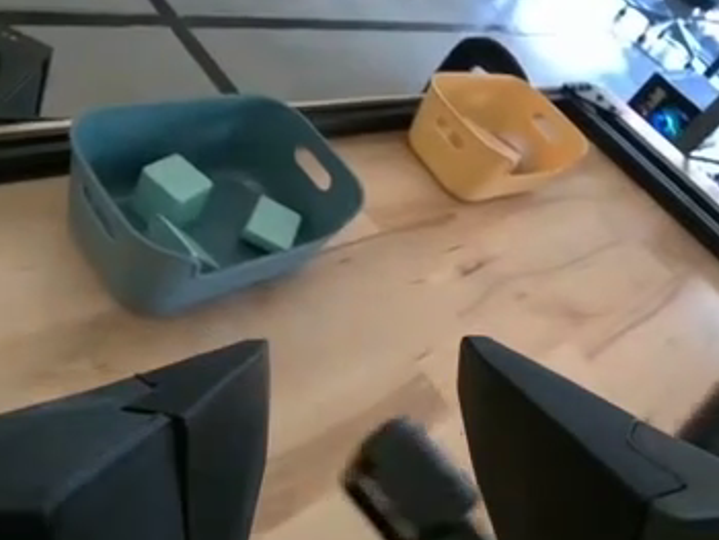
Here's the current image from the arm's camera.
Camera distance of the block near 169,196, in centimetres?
36.4 centimetres
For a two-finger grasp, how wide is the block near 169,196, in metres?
0.039 metres
